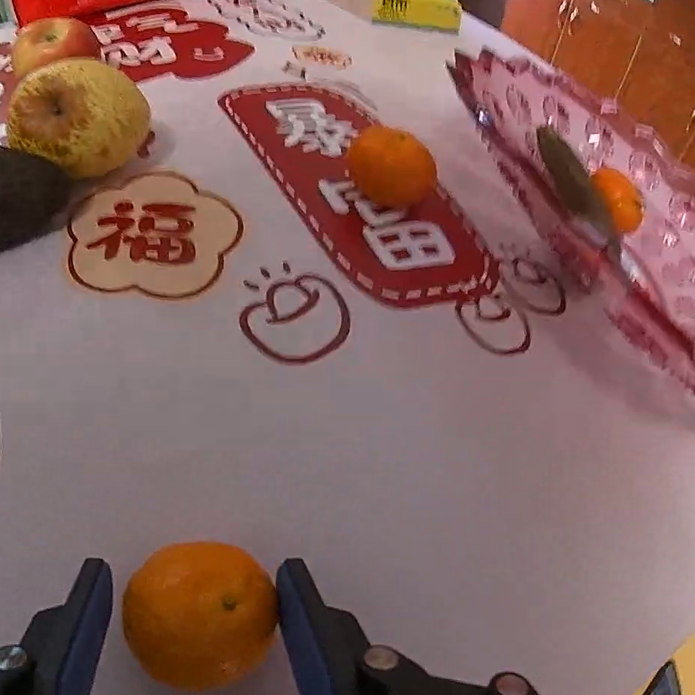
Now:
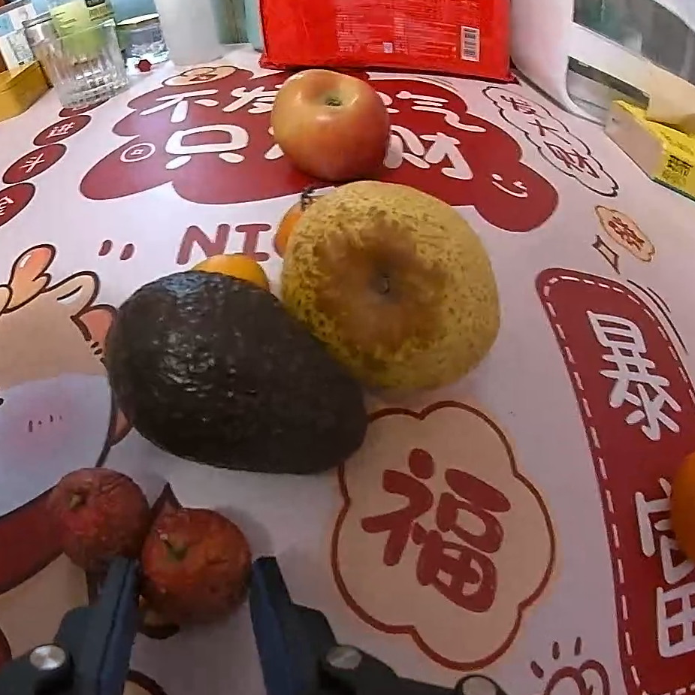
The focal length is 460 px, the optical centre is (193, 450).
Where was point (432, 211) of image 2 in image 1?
[77, 63]
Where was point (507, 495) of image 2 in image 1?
[191, 204]
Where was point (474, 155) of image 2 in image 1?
[182, 44]
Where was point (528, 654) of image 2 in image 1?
[238, 278]
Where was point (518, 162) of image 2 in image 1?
[222, 39]
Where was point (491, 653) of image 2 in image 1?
[204, 283]
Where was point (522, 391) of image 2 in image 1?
[200, 154]
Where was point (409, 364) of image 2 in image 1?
[80, 141]
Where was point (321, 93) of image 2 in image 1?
[41, 35]
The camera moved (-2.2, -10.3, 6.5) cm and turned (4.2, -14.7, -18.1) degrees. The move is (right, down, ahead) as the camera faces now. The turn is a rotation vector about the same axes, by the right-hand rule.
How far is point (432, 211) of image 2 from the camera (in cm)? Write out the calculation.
Same point in image 1: (77, 63)
Lens distortion: too large to triangulate
Depth by eye ≈ 10.0 cm
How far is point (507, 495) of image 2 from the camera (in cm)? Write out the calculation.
Same point in image 1: (191, 204)
Lens distortion: too large to triangulate
Depth by eye ≈ 12.7 cm
